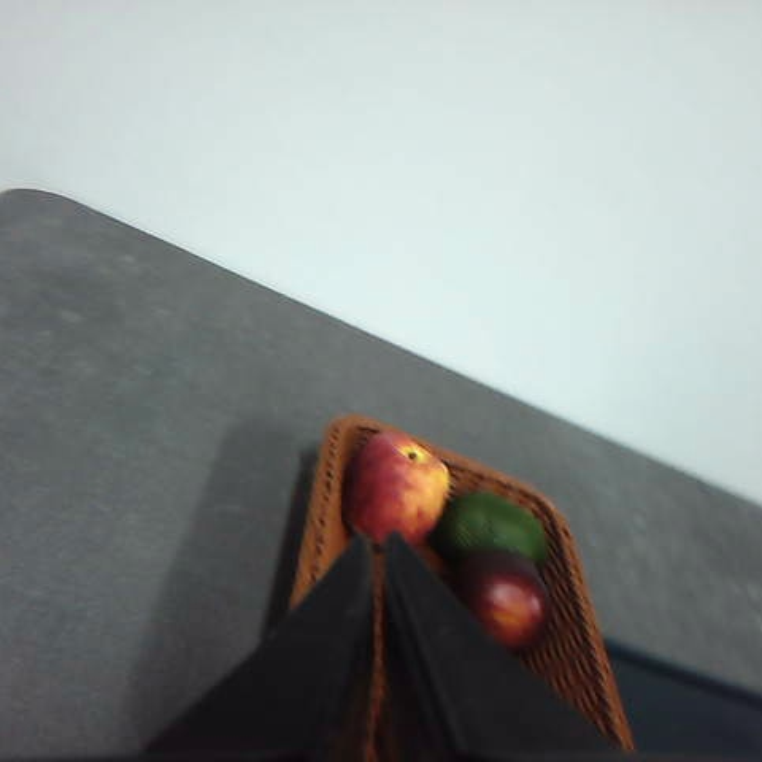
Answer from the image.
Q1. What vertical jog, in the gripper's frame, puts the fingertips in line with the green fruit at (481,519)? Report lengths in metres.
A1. Down by 0.193 metres

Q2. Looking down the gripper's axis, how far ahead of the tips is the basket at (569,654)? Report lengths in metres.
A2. 0.251 metres

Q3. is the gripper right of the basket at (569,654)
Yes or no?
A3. No

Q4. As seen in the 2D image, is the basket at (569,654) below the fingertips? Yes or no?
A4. Yes

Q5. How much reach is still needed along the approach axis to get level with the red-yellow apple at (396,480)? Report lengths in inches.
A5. 12.1 inches

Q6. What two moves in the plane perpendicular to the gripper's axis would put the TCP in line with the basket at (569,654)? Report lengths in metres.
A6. Right by 0.115 metres; down by 0.240 metres

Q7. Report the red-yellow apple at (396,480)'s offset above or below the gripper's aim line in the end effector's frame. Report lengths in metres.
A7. Down by 0.151 metres

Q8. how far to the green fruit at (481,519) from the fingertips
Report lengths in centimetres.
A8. 38.8 centimetres

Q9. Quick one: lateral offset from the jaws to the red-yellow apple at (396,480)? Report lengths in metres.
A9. Right by 0.010 metres

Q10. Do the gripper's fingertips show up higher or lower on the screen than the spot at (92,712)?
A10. Higher

